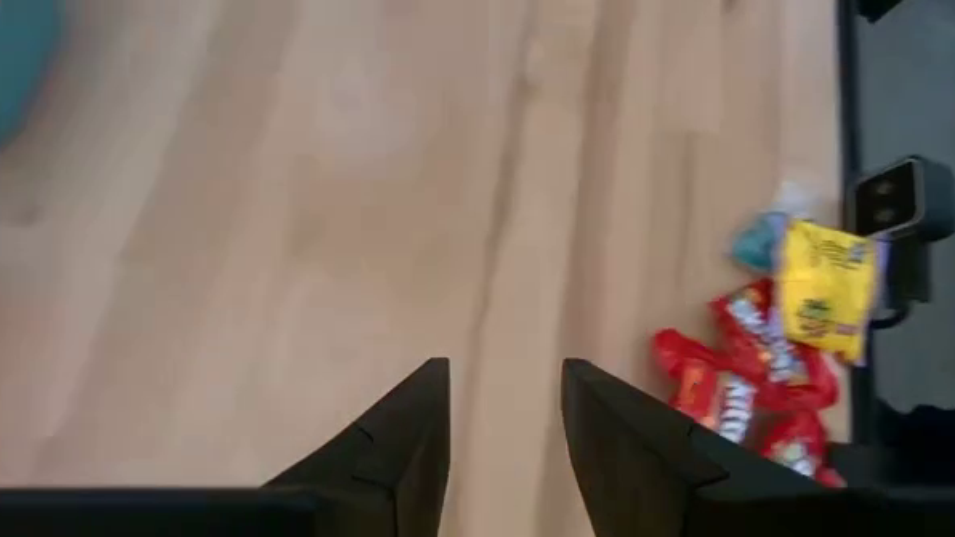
Q: Horizontally, is the red packet at (785, 367) to the left or right of the gripper in the frame? Return JSON.
A: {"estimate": "right"}
Q: Which horizontal side of the yellow packet at (832, 262) does the robot's hand occupy in the photo? Return JSON.
A: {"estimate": "left"}
Q: In the picture, does the path from the yellow packet at (832, 262) to the red packet at (785, 367) go down or up? Return JSON.
A: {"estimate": "down"}
